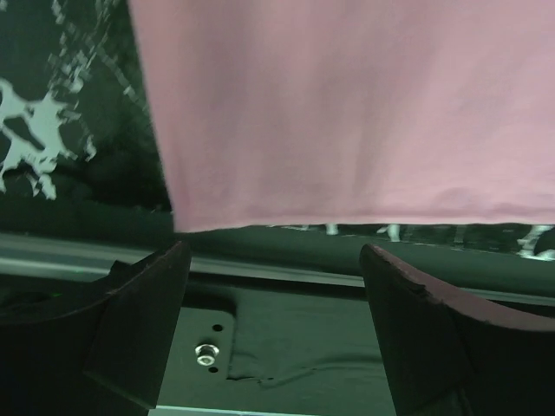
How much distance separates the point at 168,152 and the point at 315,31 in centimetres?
8.0

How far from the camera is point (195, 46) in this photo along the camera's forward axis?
0.130m

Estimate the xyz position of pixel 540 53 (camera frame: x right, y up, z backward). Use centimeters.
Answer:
(10.6, 6.4, -13.5)

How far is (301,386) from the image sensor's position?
236 millimetres

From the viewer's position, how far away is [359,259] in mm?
181

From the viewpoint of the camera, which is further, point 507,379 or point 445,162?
point 445,162

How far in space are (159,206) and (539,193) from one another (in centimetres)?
19.0

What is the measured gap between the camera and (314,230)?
0.576ft

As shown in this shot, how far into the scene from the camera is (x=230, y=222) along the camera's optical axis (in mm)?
166

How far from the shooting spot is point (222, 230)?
174 millimetres

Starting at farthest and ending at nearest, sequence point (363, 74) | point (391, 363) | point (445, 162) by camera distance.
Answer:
point (445, 162) → point (363, 74) → point (391, 363)

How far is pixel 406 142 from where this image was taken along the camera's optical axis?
0.152m

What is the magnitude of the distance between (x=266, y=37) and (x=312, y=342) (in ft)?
0.575

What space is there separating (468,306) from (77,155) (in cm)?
16.0

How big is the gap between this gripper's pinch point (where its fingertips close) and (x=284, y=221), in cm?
2.6

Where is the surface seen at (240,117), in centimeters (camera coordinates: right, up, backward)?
(-1.6, 4.0, -14.4)

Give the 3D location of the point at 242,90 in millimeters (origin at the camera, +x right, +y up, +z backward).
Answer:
(-15, 50, -139)

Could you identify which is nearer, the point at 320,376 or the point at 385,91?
the point at 385,91

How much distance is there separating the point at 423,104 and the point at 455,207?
0.190 feet

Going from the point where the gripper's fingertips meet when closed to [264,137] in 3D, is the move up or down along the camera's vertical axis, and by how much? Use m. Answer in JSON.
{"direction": "up", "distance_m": 0.052}

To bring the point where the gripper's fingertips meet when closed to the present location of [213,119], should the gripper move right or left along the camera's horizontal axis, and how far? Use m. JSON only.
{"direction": "left", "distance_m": 0.026}

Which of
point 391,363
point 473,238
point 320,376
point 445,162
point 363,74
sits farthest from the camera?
point 320,376

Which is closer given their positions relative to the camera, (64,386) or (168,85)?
(64,386)

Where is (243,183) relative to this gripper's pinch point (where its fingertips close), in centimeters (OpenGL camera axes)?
(-1.5, 3.2, -1.0)

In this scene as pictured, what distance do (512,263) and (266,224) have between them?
0.469ft

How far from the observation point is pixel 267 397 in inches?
9.47

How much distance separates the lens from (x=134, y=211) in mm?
168
